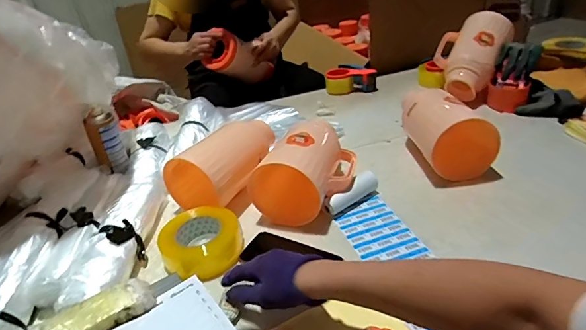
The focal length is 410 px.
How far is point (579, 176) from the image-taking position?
782 millimetres

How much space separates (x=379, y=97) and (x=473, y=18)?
33.3cm

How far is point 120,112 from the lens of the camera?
6.981 feet

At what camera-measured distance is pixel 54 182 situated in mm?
824

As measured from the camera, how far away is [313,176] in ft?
2.288

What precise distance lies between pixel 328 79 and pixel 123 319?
90.0 centimetres

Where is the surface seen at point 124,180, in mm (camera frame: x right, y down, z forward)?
(-357, 31, 861)

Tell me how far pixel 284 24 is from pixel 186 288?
43.54 inches

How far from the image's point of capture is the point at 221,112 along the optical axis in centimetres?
114.5

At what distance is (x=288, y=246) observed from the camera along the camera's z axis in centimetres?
70.8

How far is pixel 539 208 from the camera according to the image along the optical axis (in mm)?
752

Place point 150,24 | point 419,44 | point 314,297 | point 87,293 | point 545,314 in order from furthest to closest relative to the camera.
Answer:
point 419,44
point 150,24
point 87,293
point 314,297
point 545,314

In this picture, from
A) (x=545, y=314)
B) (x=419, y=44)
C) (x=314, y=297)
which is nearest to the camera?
(x=545, y=314)

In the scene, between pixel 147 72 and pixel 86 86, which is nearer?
pixel 86 86

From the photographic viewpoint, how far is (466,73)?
105.2cm

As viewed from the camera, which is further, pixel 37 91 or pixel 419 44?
pixel 419 44

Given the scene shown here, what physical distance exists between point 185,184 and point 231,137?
0.143 meters

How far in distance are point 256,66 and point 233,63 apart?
3.60 inches

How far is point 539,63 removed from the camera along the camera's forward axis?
42.94 inches

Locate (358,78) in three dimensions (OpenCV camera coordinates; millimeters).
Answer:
(196, -262, 1232)

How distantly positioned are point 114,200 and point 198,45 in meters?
0.653

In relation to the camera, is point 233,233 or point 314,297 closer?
point 314,297

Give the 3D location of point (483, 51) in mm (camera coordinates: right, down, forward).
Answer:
(489, -294, 1051)
